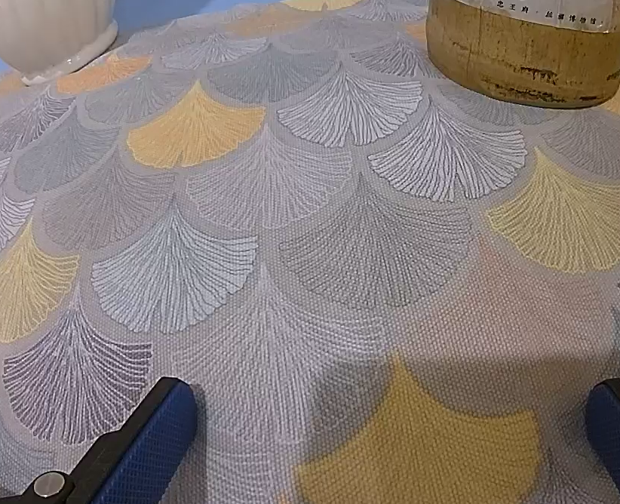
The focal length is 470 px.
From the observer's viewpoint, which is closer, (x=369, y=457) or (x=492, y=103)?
(x=369, y=457)

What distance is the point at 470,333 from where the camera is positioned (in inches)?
4.61

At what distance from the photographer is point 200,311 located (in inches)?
5.22

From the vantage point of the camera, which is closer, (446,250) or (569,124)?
(446,250)

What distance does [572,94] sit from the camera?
0.521ft

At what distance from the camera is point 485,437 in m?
0.10

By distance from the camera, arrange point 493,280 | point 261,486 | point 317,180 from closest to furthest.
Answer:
point 261,486, point 493,280, point 317,180

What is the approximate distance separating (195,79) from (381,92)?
0.290 ft

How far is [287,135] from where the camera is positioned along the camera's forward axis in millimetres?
173

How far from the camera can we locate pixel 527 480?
92 mm

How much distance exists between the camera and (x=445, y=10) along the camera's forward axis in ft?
0.55

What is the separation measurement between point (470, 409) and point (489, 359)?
0.048ft

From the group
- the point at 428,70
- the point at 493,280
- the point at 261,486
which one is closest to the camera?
the point at 261,486

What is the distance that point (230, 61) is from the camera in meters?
0.21

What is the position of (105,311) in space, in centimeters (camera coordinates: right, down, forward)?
(-6.5, 1.8, 13.7)

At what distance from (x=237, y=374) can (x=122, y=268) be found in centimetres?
5.7

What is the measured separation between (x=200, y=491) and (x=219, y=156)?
4.56 inches

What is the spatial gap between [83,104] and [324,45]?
12.4 cm

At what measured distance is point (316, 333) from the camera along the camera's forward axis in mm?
124

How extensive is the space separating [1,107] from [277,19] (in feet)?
0.57

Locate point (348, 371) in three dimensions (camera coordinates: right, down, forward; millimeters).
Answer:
(9, 30, 116)

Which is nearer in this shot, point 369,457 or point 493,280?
point 369,457

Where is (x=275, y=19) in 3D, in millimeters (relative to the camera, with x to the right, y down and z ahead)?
(-24, -131, 242)
